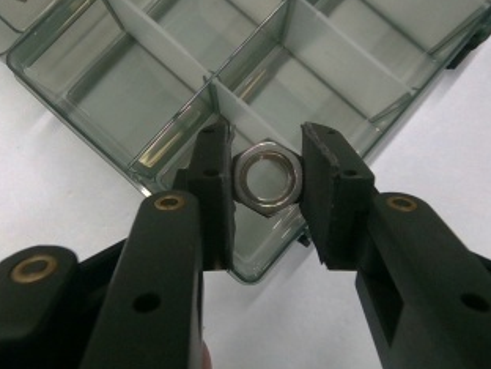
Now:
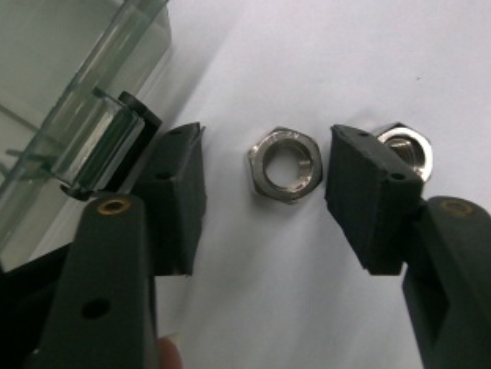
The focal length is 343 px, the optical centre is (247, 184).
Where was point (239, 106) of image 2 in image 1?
out of view
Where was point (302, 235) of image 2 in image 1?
out of view
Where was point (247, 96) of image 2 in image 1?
out of view
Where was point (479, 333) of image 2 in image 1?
on the gripper
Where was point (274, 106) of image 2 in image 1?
out of view
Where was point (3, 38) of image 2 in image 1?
out of view
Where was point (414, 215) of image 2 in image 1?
on the gripper
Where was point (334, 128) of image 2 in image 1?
on the gripper
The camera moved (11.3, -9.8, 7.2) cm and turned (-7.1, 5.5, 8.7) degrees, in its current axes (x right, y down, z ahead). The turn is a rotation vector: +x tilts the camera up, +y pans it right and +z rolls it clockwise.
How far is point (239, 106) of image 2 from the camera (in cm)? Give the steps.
Same point in image 1: out of view, so can't triangulate
Depth ≈ 10.8 cm
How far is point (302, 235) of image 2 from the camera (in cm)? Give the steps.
Same point in image 1: out of view, so can't triangulate
Depth ≈ 11.2 cm
